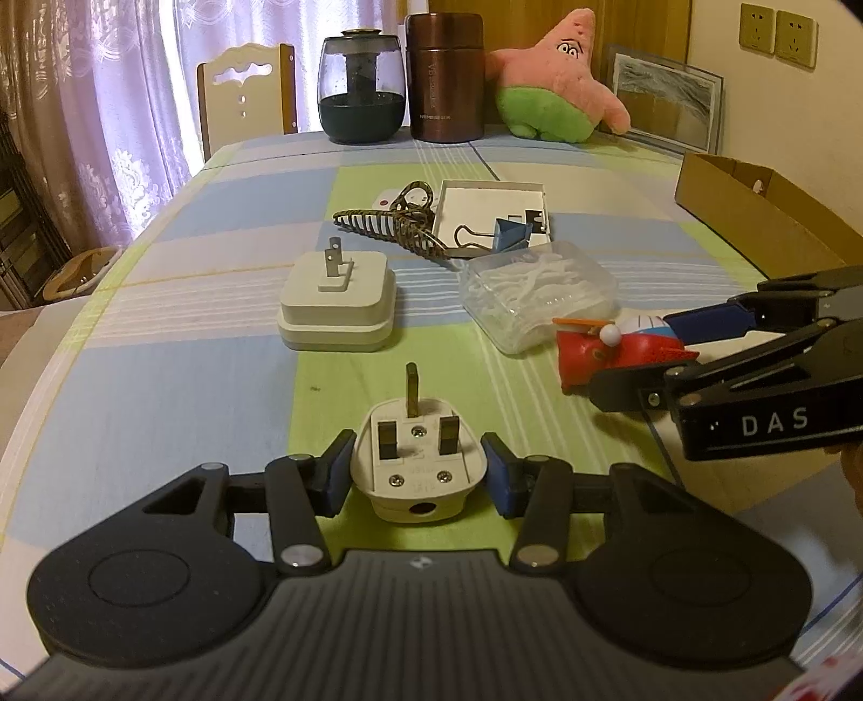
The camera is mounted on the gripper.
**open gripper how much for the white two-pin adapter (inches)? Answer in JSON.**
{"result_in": 2.5}

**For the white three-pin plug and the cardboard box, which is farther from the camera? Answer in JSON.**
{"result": "cardboard box"}

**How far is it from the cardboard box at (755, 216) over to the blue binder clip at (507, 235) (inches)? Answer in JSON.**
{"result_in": 10.4}

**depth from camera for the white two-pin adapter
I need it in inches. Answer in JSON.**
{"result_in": 7.9}

